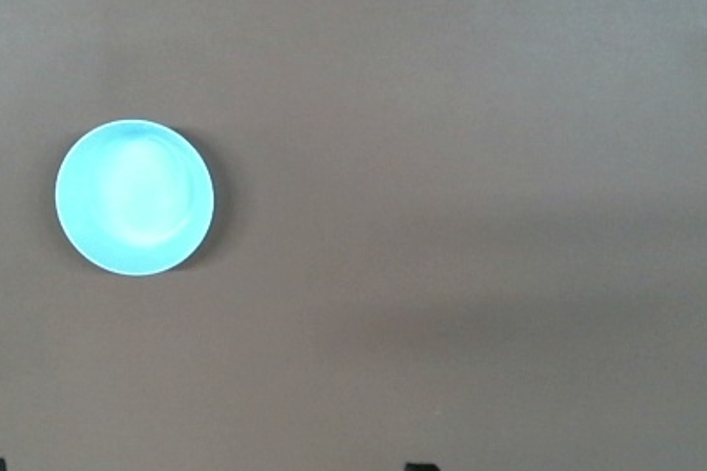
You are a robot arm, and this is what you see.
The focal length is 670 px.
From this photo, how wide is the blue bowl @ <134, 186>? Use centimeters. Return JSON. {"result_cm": 12.2}
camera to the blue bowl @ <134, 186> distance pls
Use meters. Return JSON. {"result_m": 0.552}
